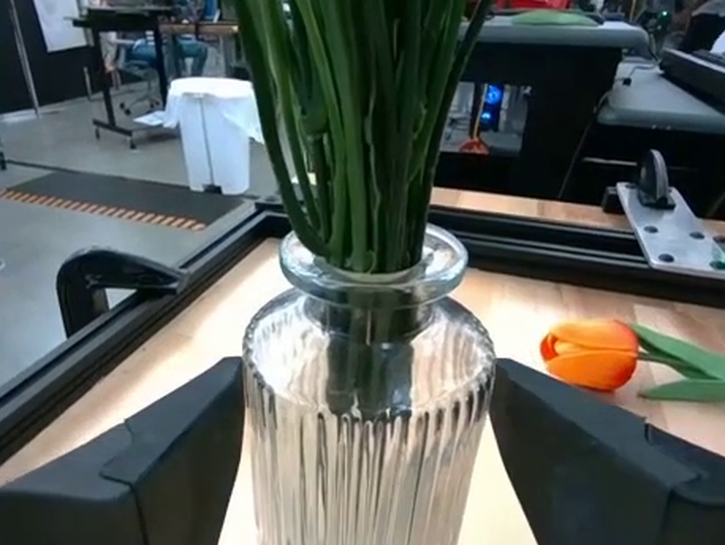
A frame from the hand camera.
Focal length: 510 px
At what distance from the camera does the small vase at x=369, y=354 appear? Give it in m. -> 0.094
At what distance from the camera does the orange tulip appear? Give it in m. -> 0.249
Should the hand be moved left or right to match up with the orange tulip? -> right
